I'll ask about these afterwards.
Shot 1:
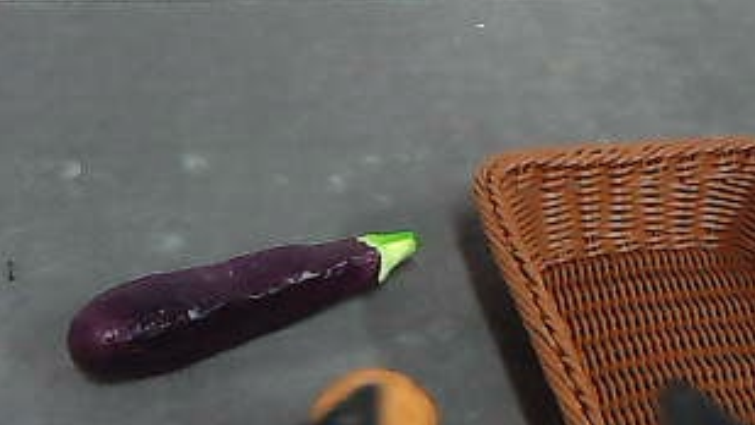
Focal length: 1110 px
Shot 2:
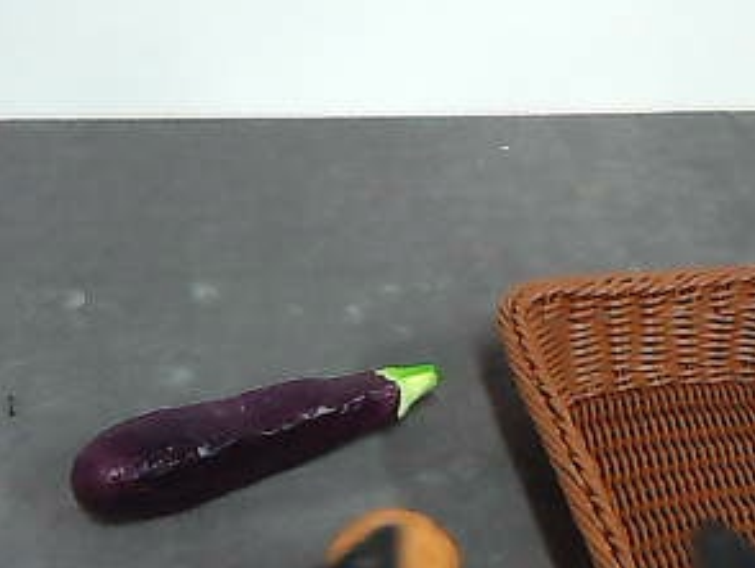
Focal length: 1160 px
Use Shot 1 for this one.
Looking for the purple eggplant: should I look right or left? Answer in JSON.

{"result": "left"}

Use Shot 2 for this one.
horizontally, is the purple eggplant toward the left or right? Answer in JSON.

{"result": "left"}

